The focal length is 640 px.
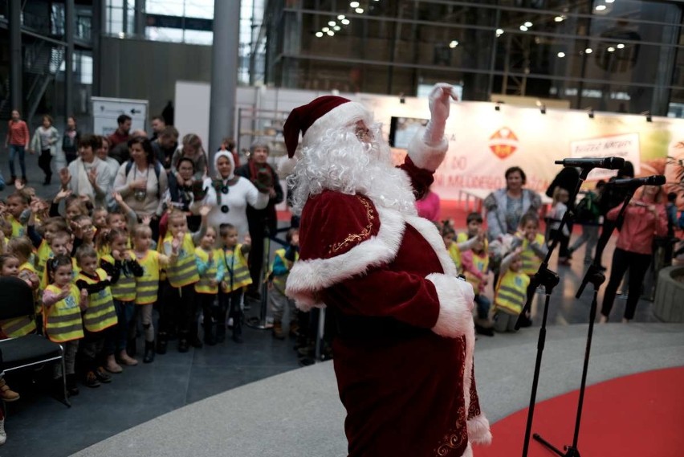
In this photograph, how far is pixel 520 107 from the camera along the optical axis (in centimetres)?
1360

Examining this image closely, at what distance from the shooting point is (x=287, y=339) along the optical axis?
5547mm

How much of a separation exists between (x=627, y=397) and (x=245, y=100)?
10311mm

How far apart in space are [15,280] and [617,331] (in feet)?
15.1

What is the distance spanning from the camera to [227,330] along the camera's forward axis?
18.7 ft

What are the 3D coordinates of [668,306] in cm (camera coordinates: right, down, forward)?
(320, 76, 632)

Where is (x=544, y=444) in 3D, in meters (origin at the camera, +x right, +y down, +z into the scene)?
(1.04, 1.11, 3.31)

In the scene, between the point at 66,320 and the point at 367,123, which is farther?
the point at 66,320

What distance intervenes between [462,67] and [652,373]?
42.2ft

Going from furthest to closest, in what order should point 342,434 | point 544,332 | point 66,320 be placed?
point 66,320 → point 342,434 → point 544,332

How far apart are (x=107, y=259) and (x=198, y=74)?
17.5 m

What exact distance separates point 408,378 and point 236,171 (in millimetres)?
4632

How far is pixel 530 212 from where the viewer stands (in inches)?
231

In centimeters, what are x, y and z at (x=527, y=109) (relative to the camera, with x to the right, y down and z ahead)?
(389, -249, 1351)

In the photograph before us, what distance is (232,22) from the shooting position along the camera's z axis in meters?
9.91

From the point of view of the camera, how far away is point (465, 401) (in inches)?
88.2

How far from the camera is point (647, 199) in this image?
6160 mm

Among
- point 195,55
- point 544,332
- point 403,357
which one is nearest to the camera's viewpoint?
point 403,357

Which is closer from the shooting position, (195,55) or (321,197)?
(321,197)

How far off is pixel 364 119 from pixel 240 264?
127 inches

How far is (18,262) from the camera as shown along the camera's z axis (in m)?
4.16

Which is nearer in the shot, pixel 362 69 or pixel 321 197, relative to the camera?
pixel 321 197

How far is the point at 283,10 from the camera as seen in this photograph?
15070 mm
